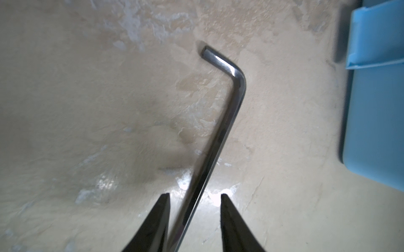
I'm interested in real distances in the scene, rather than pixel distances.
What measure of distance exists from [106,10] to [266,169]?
0.173 metres

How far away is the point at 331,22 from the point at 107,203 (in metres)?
0.247

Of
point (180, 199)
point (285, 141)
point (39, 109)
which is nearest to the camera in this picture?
point (39, 109)

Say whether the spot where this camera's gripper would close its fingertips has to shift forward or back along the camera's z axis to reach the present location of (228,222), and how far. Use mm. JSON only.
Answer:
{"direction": "back", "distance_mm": 21}

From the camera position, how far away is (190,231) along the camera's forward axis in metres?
0.123

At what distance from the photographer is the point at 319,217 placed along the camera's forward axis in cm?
16.5

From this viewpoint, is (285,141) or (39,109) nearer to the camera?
(39,109)

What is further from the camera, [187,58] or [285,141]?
[285,141]

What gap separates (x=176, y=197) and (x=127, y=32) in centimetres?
11.9

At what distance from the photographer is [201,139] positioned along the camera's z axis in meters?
0.116

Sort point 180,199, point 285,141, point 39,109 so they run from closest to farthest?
point 39,109 → point 180,199 → point 285,141

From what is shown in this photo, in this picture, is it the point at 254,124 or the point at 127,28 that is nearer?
the point at 127,28

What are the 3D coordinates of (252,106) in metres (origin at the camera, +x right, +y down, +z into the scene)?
(0.052, -0.013, 0.125)

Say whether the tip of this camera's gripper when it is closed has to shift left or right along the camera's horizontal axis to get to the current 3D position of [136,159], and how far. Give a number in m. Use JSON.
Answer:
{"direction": "left", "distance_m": 0.042}

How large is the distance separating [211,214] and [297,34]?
0.171 m

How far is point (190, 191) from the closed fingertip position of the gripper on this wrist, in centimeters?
2.5

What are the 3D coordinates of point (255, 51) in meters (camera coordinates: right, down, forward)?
(0.052, -0.056, 0.120)

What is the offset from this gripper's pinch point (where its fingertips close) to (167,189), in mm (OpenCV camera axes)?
(-21, 0, 19)

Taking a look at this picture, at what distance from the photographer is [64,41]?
86mm

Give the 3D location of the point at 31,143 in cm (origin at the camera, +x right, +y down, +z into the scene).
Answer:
(-10.1, 1.3, 8.8)

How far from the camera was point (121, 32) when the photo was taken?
0.093 metres

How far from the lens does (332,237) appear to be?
6.88 inches

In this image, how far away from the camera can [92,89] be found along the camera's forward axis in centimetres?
9.3

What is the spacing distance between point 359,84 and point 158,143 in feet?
0.632

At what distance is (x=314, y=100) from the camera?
0.143 metres

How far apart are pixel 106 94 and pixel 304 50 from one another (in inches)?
6.82

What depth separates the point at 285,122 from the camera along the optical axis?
13.7cm
